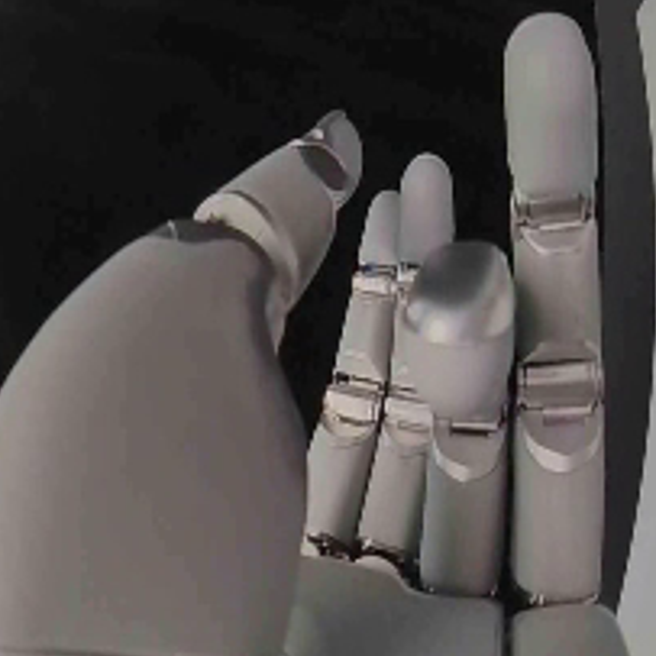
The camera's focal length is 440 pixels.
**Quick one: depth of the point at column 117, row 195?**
About 62.7 centimeters.

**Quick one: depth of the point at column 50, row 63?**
About 70.1 centimeters.

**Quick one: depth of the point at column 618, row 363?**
About 30.0 centimeters.

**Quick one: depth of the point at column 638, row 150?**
About 30.4 centimeters.

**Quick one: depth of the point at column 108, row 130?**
About 65.5 centimeters.

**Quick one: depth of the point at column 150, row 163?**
About 63.6 centimeters.

